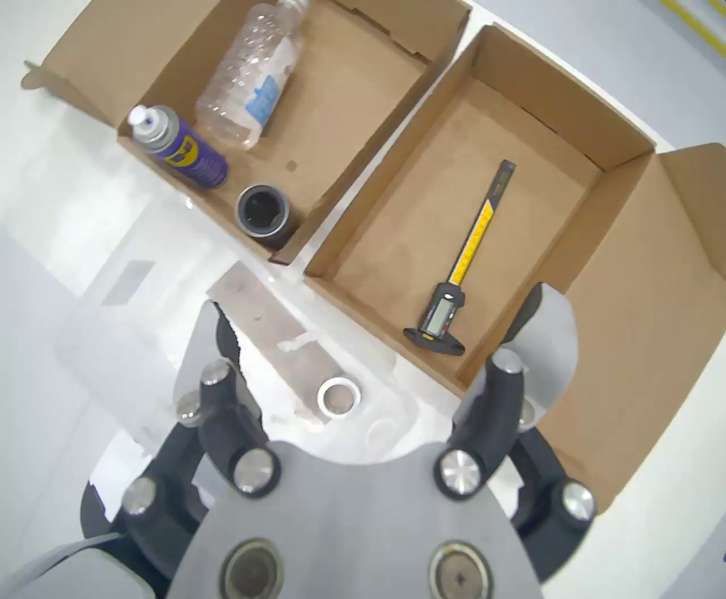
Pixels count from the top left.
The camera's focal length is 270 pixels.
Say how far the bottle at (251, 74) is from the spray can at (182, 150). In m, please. 0.105 m
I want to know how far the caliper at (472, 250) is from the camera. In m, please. 0.308 m
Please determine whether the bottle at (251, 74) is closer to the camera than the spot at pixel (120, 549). Yes
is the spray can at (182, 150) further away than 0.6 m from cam No
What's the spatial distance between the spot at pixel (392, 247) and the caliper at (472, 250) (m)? 0.091 m
